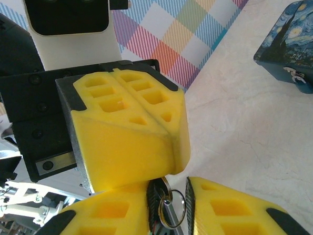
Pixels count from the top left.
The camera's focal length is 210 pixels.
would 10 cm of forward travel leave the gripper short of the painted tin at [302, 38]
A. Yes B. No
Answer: A
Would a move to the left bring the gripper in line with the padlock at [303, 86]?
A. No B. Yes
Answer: A
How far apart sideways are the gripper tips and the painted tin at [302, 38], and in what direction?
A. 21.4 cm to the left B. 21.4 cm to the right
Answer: B
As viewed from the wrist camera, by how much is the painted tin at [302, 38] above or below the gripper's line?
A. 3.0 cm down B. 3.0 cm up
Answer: B
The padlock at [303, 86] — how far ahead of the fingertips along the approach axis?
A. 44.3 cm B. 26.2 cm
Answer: B
